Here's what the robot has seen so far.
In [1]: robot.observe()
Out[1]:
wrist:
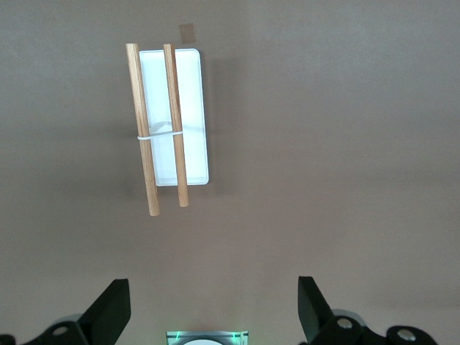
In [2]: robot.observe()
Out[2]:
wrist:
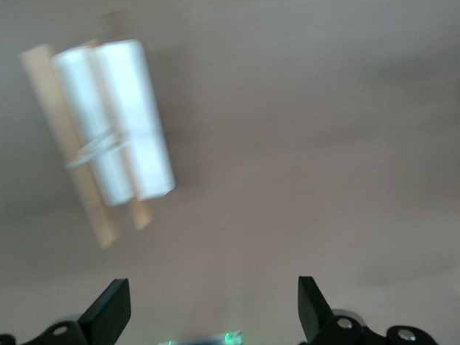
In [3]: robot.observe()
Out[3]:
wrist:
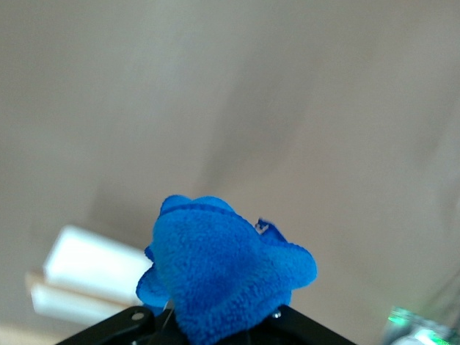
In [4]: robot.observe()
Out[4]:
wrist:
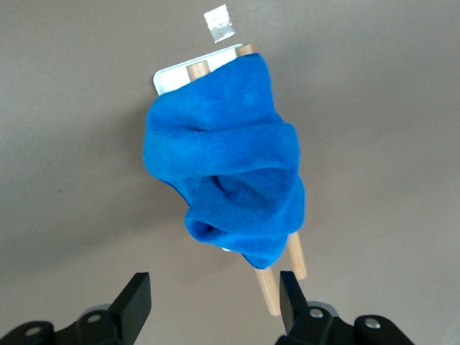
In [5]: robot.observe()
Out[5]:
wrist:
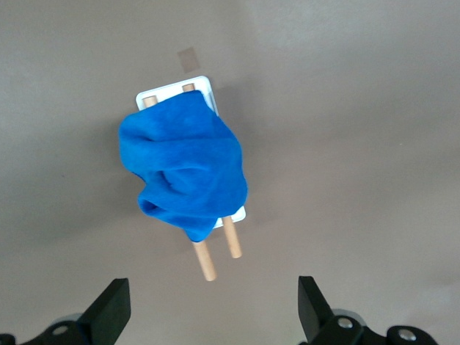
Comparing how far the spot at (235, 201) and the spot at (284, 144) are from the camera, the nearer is the spot at (235, 201).
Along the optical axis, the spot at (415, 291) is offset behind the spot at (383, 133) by 14 centimetres.
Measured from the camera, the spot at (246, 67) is 41 centimetres away.
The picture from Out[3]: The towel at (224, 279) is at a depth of 12 centimetres.
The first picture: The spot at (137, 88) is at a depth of 37 centimetres.
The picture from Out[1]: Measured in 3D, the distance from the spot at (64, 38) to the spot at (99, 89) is 9 centimetres.
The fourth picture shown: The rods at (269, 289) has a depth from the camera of 26 centimetres.
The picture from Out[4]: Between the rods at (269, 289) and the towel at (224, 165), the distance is 14 centimetres.
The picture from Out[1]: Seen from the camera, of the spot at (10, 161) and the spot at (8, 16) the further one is the spot at (10, 161).
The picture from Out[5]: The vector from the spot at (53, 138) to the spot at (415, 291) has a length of 77 centimetres.
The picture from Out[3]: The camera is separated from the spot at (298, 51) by 49 centimetres.
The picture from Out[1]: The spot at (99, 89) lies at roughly 50 centimetres from the camera.
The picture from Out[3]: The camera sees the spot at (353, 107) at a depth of 52 centimetres.
